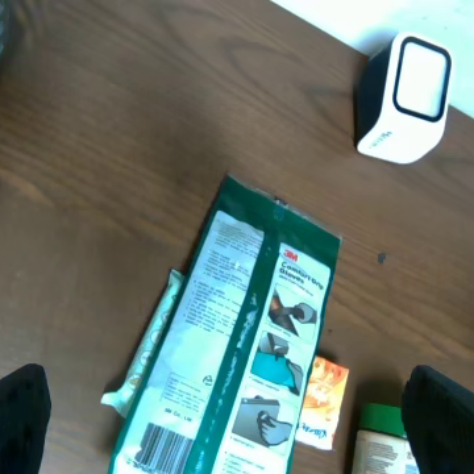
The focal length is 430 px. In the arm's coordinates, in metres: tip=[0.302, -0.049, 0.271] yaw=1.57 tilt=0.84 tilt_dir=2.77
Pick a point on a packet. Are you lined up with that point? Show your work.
Packet: pixel (116, 399)
Spot straight below the gripper: (89, 376)
Error right in the image ~ 0.022 m
Error up in the image ~ -0.018 m
Image right, in the arm's axes = (cos(yaw), sin(yaw)) = (cos(1.57), sin(1.57)) = (0.001, 1.000)
Image up, in the arm's axes = (-sin(yaw), cos(yaw)) = (-1.000, 0.001)
Move = error right * image right + error up * image up = 0.022 * (0.001, 1.000) + (-0.018) * (-1.000, 0.001) = (0.018, 0.022) m
Target = tip + move = (0.302, -0.049) + (0.018, 0.022) = (0.320, -0.027) m
Distance to move = sqrt(0.018**2 + 0.022**2) = 0.028 m
Lined up (within 0.02 m)? 0.028 >= 0.02, so no
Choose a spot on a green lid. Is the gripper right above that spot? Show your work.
Green lid: pixel (382, 415)
Spot straight below the gripper: (89, 376)
Error right in the image ~ 0.251 m
Error up in the image ~ -0.031 m
Image right, in the arm's axes = (cos(yaw), sin(yaw)) = (cos(1.57), sin(1.57)) = (0.001, 1.000)
Image up, in the arm's axes = (-sin(yaw), cos(yaw)) = (-1.000, 0.001)
Move = error right * image right + error up * image up = 0.251 * (0.001, 1.000) + (-0.031) * (-1.000, 0.001) = (0.031, 0.251) m
Target = tip + move = (0.302, -0.049) + (0.031, 0.251) = (0.333, 0.202) m
Distance to move = sqrt(0.031**2 + 0.251**2) = 0.253 m
Lined up (within 0.02 m)? 0.253 >= 0.02, so no
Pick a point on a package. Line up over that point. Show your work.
Package: pixel (212, 420)
Spot straight below the gripper: (89, 376)
Error right in the image ~ 0.090 m
Error up in the image ~ -0.031 m
Image right, in the arm's axes = (cos(yaw), sin(yaw)) = (cos(1.57), sin(1.57)) = (0.001, 1.000)
Image up, in the arm's axes = (-sin(yaw), cos(yaw)) = (-1.000, 0.001)
Move = error right * image right + error up * image up = 0.090 * (0.001, 1.000) + (-0.031) * (-1.000, 0.001) = (0.031, 0.090) m
Target = tip + move = (0.302, -0.049) + (0.031, 0.090) = (0.333, 0.041) m
Distance to move = sqrt(0.031**2 + 0.090**2) = 0.095 m
Lined up already (within 0.02 m)? 0.095 >= 0.02, so no
